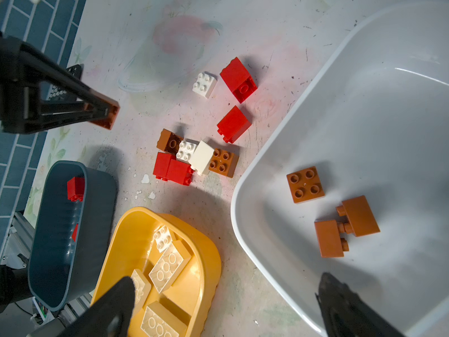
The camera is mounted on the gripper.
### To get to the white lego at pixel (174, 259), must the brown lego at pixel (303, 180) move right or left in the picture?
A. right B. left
B. left

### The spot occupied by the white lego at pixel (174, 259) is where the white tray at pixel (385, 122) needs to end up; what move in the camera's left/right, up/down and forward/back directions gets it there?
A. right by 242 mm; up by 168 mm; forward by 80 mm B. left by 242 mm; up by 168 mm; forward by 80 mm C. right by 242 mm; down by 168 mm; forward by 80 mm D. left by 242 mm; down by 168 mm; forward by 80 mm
D. left by 242 mm; down by 168 mm; forward by 80 mm

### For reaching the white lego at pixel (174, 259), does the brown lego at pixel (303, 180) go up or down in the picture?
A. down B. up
A. down

